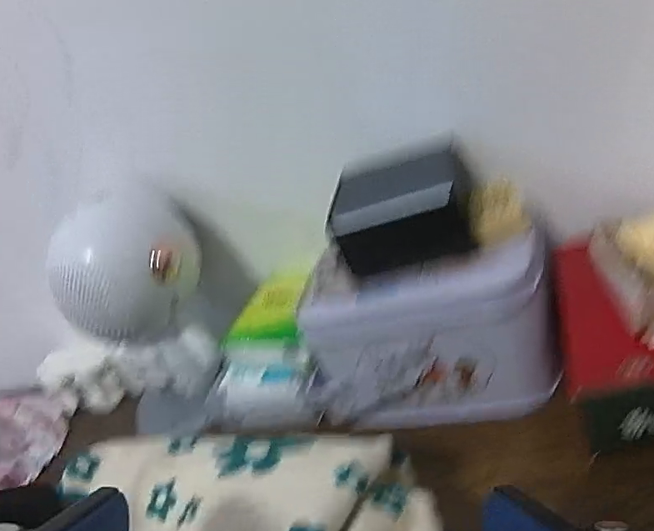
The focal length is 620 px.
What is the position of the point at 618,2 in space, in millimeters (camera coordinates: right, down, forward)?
(117, -110, 218)

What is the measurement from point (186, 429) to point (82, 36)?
22.3cm

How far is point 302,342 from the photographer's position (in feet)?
0.936

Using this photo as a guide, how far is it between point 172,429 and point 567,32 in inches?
11.11

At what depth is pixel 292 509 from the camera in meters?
0.166

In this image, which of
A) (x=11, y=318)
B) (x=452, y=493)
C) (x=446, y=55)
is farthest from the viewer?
(x=11, y=318)

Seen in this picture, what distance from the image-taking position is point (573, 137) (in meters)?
0.256

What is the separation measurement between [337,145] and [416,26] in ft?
0.233

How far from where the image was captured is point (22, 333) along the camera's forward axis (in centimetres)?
46.2

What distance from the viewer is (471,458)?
23.3 cm

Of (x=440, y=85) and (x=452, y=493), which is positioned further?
(x=440, y=85)

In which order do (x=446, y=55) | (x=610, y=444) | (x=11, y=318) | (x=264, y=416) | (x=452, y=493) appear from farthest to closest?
(x=11, y=318), (x=264, y=416), (x=446, y=55), (x=452, y=493), (x=610, y=444)

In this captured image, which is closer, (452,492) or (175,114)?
(452,492)

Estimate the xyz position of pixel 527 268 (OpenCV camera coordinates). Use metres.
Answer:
(0.074, 0.000, 0.222)

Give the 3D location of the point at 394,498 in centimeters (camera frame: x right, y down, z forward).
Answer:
(2.0, 6.7, 17.1)

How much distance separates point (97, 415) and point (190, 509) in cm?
23.5

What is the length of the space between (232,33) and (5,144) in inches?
7.19

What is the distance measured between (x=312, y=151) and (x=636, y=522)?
21.7cm

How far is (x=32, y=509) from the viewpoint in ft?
0.535

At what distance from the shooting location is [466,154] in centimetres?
27.7

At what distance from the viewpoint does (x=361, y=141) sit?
0.292 m

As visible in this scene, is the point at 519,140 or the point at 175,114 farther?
the point at 175,114

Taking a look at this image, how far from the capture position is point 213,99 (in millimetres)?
303
